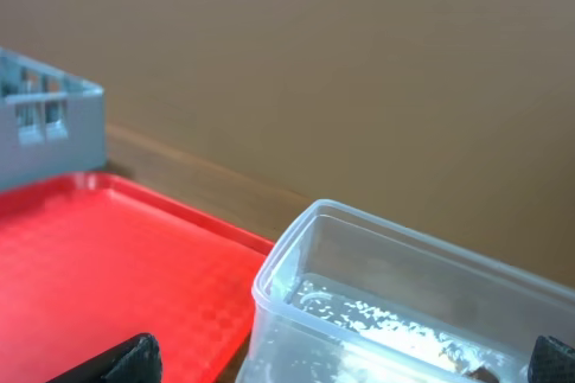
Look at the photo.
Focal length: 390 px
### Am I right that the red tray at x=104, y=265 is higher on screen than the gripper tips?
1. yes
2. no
1. yes

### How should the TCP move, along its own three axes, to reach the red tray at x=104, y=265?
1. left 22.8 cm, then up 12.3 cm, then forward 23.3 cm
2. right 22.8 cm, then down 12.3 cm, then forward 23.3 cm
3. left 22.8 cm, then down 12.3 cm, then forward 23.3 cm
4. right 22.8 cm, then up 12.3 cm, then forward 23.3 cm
3. left 22.8 cm, then down 12.3 cm, then forward 23.3 cm

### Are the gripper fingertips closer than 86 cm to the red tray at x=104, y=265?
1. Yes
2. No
1. Yes

